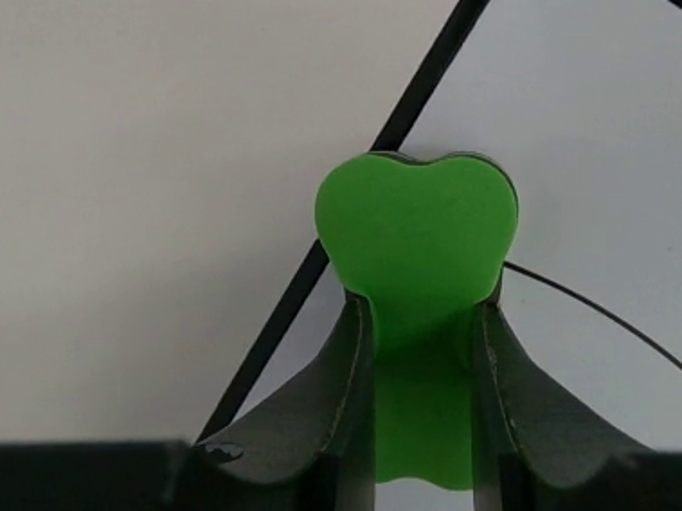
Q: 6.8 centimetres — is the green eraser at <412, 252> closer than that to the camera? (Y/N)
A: N
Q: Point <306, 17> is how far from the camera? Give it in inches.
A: 13.2
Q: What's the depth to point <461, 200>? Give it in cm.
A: 13.6
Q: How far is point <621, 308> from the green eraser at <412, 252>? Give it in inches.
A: 2.2
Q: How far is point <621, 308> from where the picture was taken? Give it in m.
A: 0.158
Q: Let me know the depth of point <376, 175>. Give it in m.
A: 0.136
